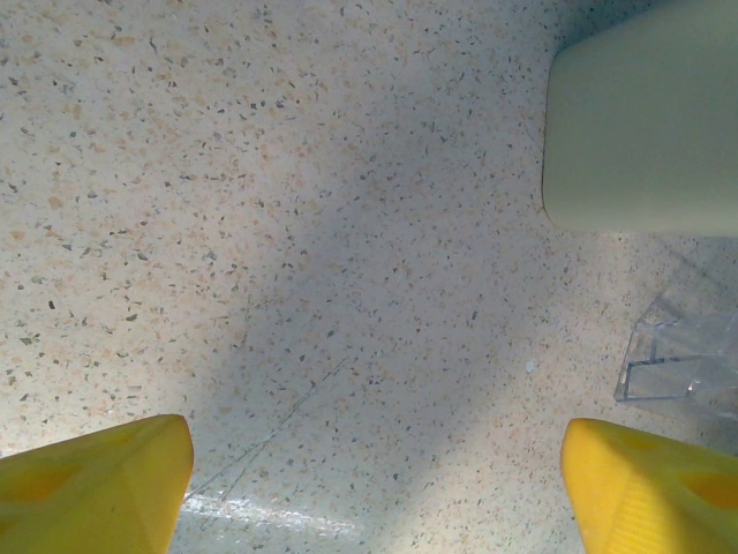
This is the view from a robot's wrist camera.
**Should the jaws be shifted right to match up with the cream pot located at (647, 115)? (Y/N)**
Y

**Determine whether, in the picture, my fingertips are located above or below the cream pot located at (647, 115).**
below

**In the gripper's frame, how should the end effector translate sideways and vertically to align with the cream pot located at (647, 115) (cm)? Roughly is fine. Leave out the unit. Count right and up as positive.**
(14, 4)

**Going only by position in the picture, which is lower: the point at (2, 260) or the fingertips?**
the fingertips

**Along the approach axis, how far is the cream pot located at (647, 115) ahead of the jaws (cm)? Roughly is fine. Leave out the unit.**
18

